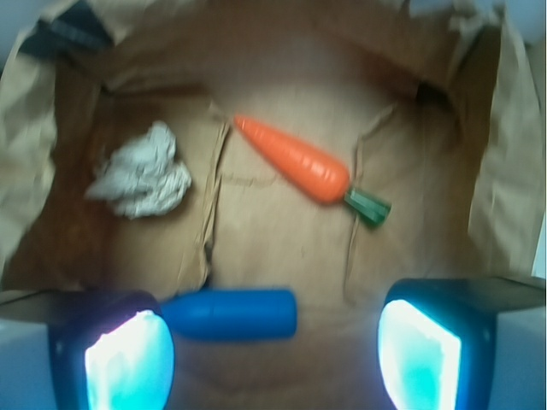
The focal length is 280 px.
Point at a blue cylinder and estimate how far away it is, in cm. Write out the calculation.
Location: (203, 315)
Opposite edges: (229, 291), (230, 341)
Span in pixels = √((230 − 229)² + (341 − 291)²) = 50 px
True span ≈ 3.2 cm
Distance from the camera = focal length × true span / span in pixels = 280 × 3.2 / 50 = 17.9 cm
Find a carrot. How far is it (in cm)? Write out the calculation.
Location: (306, 166)
Opposite edges: (234, 122), (345, 191)
Span in pixels = √((345 − 234)² + (191 − 122)²) = 131 px
True span ≈ 9.5 cm
Distance from the camera = focal length × true span / span in pixels = 280 × 9.5 / 131 = 20.3 cm
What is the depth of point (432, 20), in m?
0.115
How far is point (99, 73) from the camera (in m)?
0.175
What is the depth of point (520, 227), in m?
0.104
